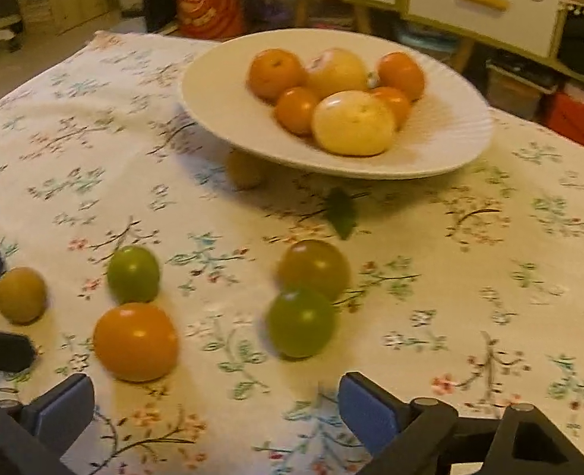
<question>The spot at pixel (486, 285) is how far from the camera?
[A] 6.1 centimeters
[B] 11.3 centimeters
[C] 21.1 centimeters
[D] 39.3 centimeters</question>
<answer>C</answer>
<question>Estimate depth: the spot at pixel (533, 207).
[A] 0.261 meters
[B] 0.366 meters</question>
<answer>A</answer>
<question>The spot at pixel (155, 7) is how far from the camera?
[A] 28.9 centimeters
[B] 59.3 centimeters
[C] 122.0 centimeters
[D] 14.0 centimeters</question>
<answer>C</answer>
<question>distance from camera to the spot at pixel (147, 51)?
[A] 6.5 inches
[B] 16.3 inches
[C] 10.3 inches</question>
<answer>B</answer>
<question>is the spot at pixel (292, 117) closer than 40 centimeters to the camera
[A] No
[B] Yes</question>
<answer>B</answer>
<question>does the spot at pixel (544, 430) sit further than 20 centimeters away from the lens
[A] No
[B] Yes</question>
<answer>A</answer>
